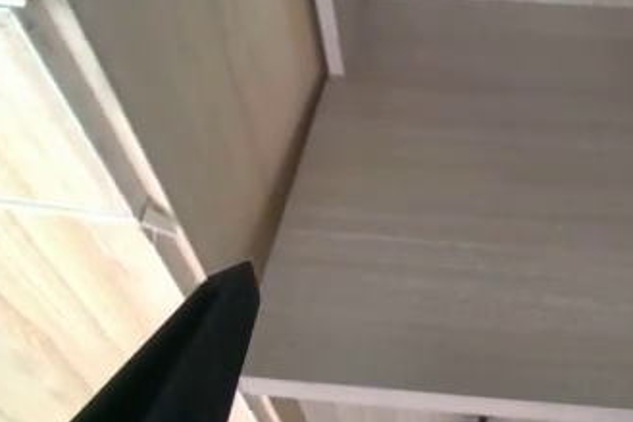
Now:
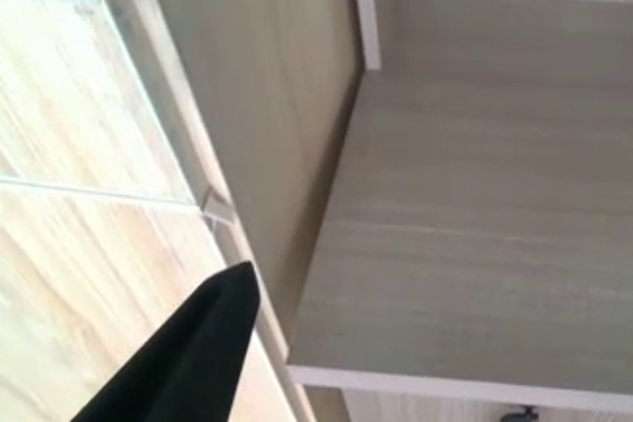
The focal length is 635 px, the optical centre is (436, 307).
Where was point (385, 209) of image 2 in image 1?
[342, 216]
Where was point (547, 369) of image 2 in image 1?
[498, 378]
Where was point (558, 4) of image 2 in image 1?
[527, 8]
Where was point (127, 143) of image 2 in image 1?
[57, 156]
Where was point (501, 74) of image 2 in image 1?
[465, 79]
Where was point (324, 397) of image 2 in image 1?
[290, 405]
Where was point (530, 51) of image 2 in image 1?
[496, 55]
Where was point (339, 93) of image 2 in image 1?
[300, 100]
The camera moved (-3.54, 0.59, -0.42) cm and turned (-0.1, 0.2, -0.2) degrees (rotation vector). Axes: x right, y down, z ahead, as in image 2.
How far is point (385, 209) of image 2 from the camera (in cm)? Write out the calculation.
Match in image 1: (342, 216)
Lens distortion: small
Corrected for the turn = (342, 216) rotated by (0.1, -0.2, 0.2) degrees = (340, 214)
Disparity in x = 340 - 385 = -45 px
Pixels from centre = 340 - 436 = -96 px
Depth = (focal length * move right - pixels from centre * move ahead) / disparity = (635 * (-3.54) - (-96) * (-0.42)) / (-45) = (-2247.9 - 40.32) / (-45) = -2288.22 / (-45) = 50.8 cm
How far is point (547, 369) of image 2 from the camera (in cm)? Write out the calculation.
Match in image 1: (498, 378)
Lens distortion: small
Corrected for the turn = (498, 378) rotated by (0.1, -0.2, 0.2) degrees = (496, 377)
Disparity in x = 496 - 547 = -51 px
Pixels from centre = 496 - 436 = 60 px
Depth = (focal length * move right - pixels from centre * move ahead) / disparity = (635 * (-3.54) - 60 * (-0.42)) / (-51) = (-2247.9 - (-25.2)) / (-51) = -2222.7 / (-51) = 43.6 cm
